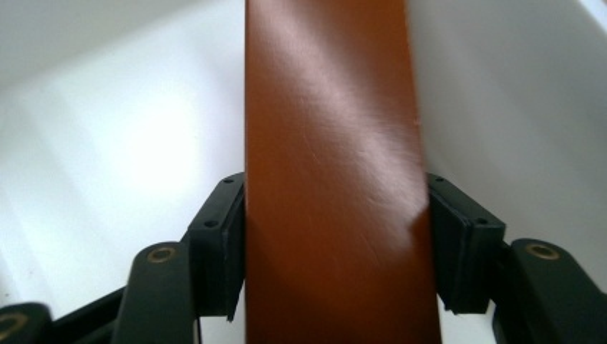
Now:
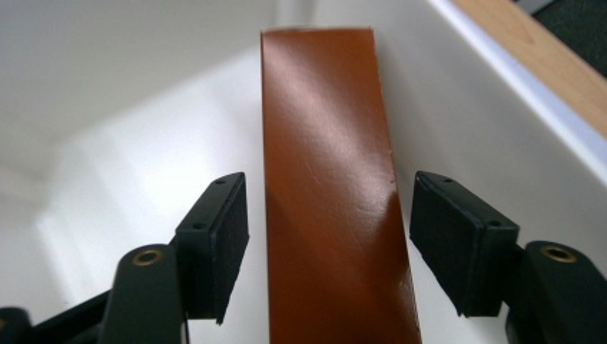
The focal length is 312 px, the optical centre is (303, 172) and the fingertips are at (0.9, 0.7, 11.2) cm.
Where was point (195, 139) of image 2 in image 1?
[166, 98]
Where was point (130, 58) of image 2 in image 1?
out of view
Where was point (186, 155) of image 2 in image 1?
[156, 118]
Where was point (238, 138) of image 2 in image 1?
[218, 97]
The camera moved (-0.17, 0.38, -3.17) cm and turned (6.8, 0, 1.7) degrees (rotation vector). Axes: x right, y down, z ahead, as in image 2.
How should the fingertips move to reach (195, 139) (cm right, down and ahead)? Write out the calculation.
In image 1: (166, 98)
Lens distortion: small
Corrected for the turn = (166, 98) rotated by (-6.8, 0, -1.7) degrees = (167, 140)
Disparity in x = 167 - 195 = -28 px
Pixels from centre = 167 - 303 = -136 px
Depth = (focal length × move right - pixels from centre × move ahead) / disparity = (312 × (-0.17) - (-136) × (-3.17)) / (-28) = (-53.04 - 431.12) / (-28) = -484.16 / (-28) = 17.3 cm
Right of the camera = (x - centre x) × depth / focal length = (195 - 303) × 17.3 / 312 = -6.0 cm
Down from the camera = (y - centre y) × depth / focal length = (139 - 172) × 17.3 / 312 = -1.8 cm
Offset = (right, down, depth) - fingertips = (-6.0, -1.8, 17.3) - (0.9, 0.7, 11.2) = (-6.9, -2.5, 6.1) cm
Would the fingertips close on that exact spot? no
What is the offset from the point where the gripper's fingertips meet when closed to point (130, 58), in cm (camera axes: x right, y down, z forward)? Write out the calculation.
In image 1: out of view, so can't triangulate
Depth by eye ≈ 15.0 cm
Right of the camera = (x - centre x) × depth / focal length = (130 - 303) × 15.0 / 312 = -8.3 cm
Down from the camera = (y - centre y) × depth / focal length = (58 - 172) × 15.0 / 312 = -5.5 cm
Offset = (right, down, depth) - fingertips = (-8.3, -5.5, 15.0) - (0.9, 0.7, 11.2) = (-9.2, -6.2, 3.8) cm
Would the fingertips close on that exact spot? no
